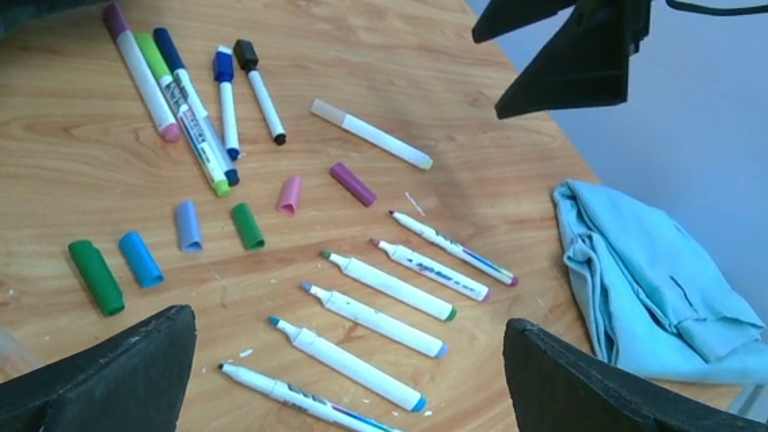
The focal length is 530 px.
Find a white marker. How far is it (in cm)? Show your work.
Location: (310, 343)
Edges: (269, 320), (423, 407)
Span in pixels = sqrt((423 - 269)^2 + (407 - 320)^2) = 177 px
Real span ≈ 11.0 cm
Distance = focal length * real span / span in pixels = 530 * 11.0 / 177 = 32.9 cm
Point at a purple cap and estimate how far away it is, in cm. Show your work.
Location: (339, 173)
Edges: (333, 166), (373, 202)
Span in pixels = sqrt((373 - 333)^2 + (202 - 166)^2) = 54 px
Real span ≈ 4.2 cm
Distance = focal length * real span / span in pixels = 530 * 4.2 / 54 = 41.2 cm
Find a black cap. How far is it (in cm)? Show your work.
Location: (243, 50)
Edges: (238, 39), (253, 68)
Span in pixels = sqrt((253 - 238)^2 + (68 - 39)^2) = 33 px
Real span ≈ 2.7 cm
Distance = focal length * real span / span in pixels = 530 * 2.7 / 33 = 43.4 cm
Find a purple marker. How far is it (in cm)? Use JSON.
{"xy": [117, 25], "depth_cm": 37.3}
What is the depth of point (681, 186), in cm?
69.2
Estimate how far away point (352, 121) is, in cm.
45.6
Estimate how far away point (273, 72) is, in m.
0.453
